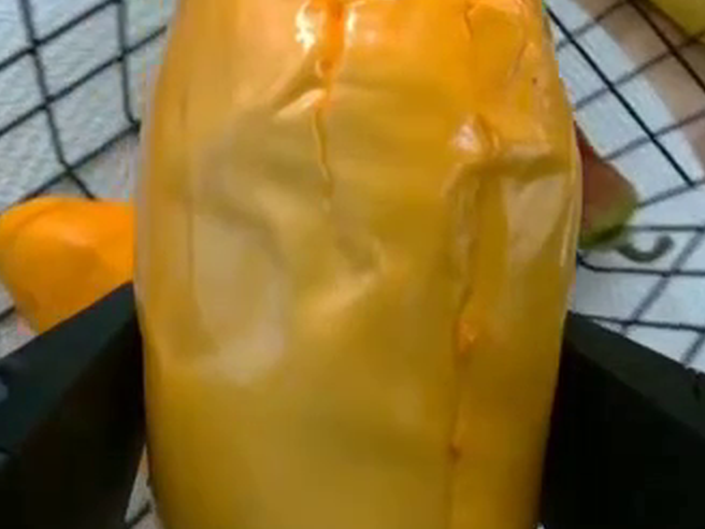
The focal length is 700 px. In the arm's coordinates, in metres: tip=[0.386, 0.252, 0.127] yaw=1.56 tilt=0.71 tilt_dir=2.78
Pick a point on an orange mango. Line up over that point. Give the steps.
Orange mango: pixel (355, 190)
Where the gripper would land: (335, 317)
Error right in the image ≈ -0.015 m (as if seen from straight overhead; perspective puts the point's pixel right of the landing spot)
Error up in the image ≈ 0.006 m
Image right, in the arm's axes = (cos(yaw), sin(yaw)) = (cos(1.56), sin(1.56)) = (0.011, 1.000)
Image up, in the arm's axes = (-sin(yaw), cos(yaw)) = (-1.000, 0.011)
Move = error right · image right + error up · image up = -0.015 · (0.011, 1.000) + 0.006 · (-1.000, 0.011) = (-0.006, -0.015) m
New position = tip + move = (0.386, 0.252) + (-0.006, -0.015) = (0.380, 0.237) m
Length of the move = √((-0.006)² + (-0.015)²) = 0.016 m
Lined up to begin with (within 0.02 m)? 0.016 < 0.02, so yes
